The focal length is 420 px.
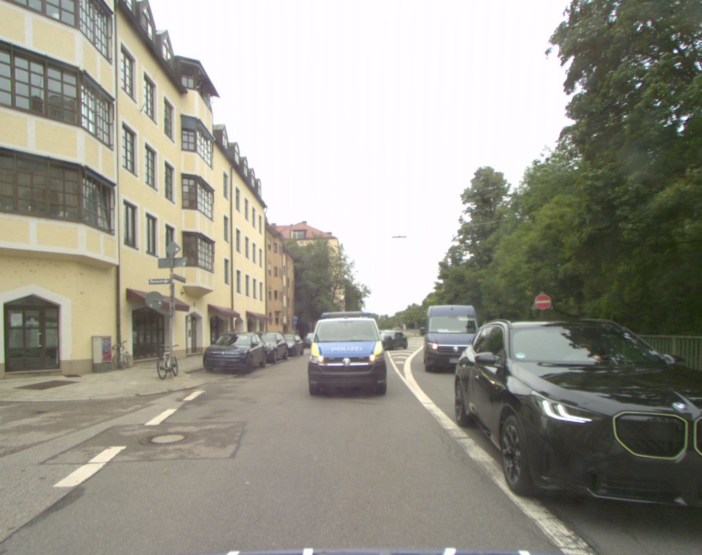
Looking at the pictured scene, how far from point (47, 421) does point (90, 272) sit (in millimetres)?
8067

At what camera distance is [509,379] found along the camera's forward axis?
190 inches

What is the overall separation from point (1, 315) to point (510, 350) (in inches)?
561

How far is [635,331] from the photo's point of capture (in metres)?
23.1

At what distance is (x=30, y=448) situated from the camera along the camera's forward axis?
5.53 meters

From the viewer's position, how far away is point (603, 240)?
15774mm

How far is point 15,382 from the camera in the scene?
1178cm

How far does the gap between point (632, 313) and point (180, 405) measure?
21.2 metres

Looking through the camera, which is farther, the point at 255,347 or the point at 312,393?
the point at 255,347

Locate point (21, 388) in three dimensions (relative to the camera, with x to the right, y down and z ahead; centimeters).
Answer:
(-950, 313, 1085)

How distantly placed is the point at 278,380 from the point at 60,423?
7.72 meters

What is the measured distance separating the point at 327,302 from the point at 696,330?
148ft

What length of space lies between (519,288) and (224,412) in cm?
2137

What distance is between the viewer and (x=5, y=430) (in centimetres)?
656

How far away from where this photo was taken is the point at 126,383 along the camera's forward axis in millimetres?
12536

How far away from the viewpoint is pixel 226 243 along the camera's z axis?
30.8 m

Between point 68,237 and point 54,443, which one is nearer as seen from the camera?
point 54,443

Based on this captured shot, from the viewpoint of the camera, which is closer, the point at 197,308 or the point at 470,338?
the point at 470,338

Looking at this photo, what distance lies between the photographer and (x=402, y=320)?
7875cm

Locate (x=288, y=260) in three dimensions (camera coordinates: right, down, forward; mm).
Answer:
(-9065, -2128, 58982)

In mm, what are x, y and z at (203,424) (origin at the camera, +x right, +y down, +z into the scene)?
(-2762, 2713, 7258)

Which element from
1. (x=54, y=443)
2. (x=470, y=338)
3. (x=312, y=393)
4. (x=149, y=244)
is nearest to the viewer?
(x=54, y=443)

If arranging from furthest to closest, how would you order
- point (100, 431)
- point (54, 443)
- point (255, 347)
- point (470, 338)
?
point (255, 347), point (470, 338), point (100, 431), point (54, 443)
